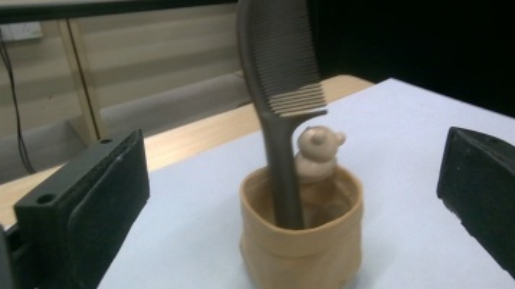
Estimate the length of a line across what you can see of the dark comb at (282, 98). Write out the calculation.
Physical size: about 4.5 cm
Edges: (254, 103), (322, 92)
Apparent size = sqrt((322 - 254)^2 + (103 - 92)^2) = 69 px
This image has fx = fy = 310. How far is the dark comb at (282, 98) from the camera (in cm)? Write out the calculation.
Distance from the camera = focal length * physical size / apparent size = 310 * 4.5 / 69 = 20.2 cm
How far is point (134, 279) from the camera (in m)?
0.22
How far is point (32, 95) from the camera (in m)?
1.13
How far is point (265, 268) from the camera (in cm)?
18.3
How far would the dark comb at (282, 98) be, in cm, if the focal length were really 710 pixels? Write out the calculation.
Distance from the camera = focal length * physical size / apparent size = 710 * 4.5 / 69 = 46.3 cm
